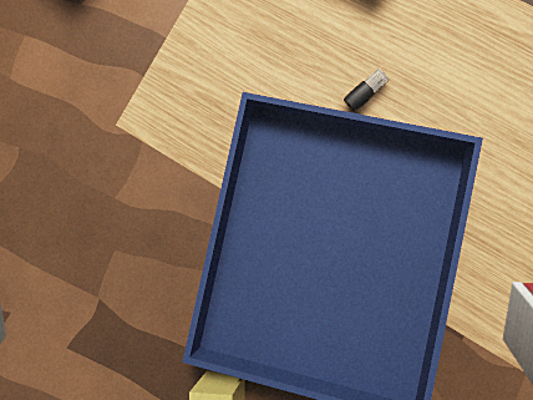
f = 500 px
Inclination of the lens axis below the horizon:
81°
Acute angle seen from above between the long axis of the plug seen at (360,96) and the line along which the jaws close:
41°
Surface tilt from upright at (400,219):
90°
